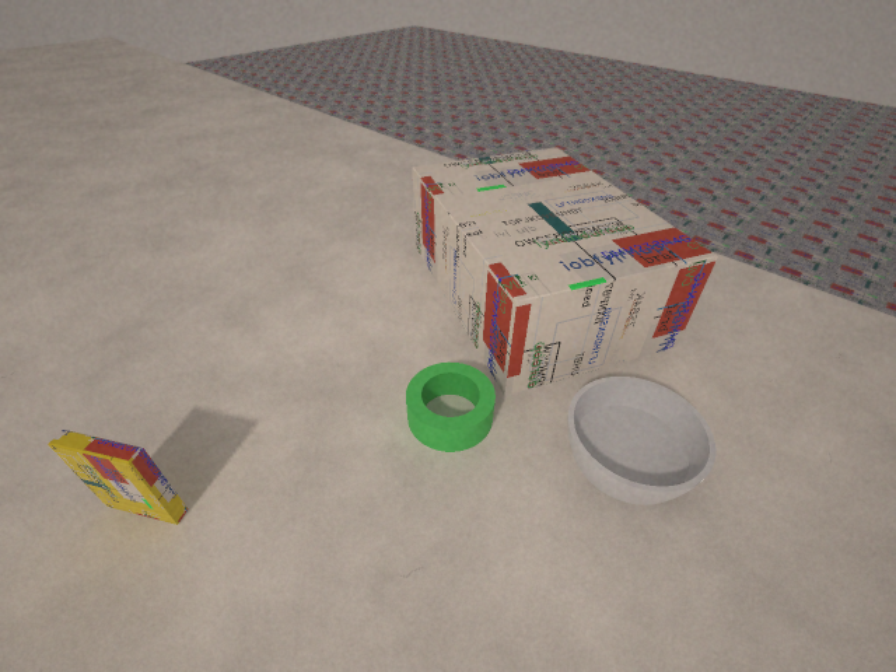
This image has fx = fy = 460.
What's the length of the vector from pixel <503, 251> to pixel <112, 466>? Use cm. 21.1 cm
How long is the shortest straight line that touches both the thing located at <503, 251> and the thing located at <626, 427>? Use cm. 2.3 cm
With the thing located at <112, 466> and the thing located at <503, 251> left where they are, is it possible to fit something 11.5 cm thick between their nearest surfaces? yes
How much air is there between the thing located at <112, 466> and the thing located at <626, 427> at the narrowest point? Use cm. 18.7 cm
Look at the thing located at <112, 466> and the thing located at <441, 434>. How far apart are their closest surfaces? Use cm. 11.4 cm
